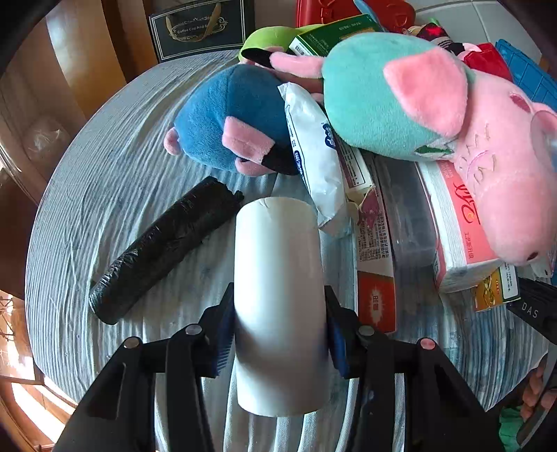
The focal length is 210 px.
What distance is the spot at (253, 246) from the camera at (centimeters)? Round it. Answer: 10 centimeters
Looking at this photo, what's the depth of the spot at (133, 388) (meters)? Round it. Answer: 0.04 meters
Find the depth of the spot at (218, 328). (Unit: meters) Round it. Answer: 0.08 meters
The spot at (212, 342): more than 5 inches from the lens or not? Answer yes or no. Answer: no
